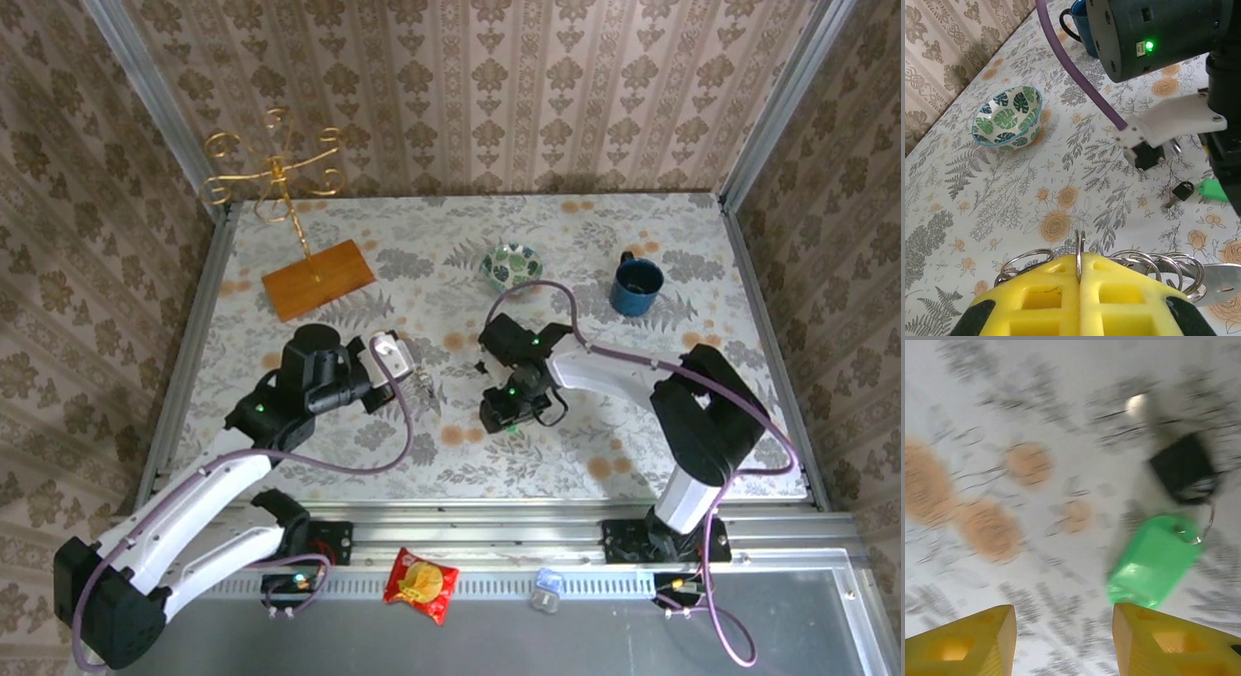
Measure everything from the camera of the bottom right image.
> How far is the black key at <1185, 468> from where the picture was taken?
around 8.8 centimetres
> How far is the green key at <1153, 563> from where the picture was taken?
around 10.2 centimetres
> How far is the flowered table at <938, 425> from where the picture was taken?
around 11.2 centimetres
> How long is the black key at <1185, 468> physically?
around 2.3 centimetres
